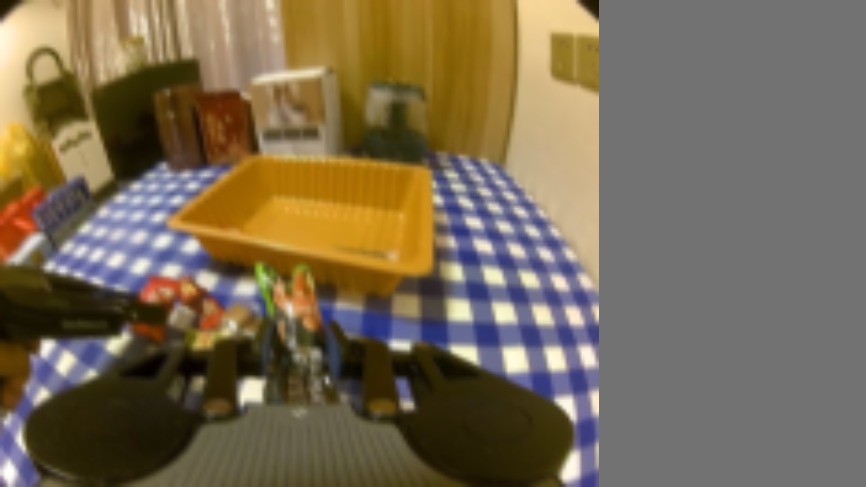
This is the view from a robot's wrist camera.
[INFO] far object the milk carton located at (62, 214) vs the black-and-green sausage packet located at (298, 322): milk carton
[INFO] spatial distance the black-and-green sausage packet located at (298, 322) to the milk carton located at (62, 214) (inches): 38
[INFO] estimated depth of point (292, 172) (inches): 16
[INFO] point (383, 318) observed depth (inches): 10
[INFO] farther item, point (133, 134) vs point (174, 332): point (133, 134)
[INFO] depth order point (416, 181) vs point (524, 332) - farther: point (416, 181)
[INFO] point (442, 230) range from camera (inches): 13
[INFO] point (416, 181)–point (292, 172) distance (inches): 7
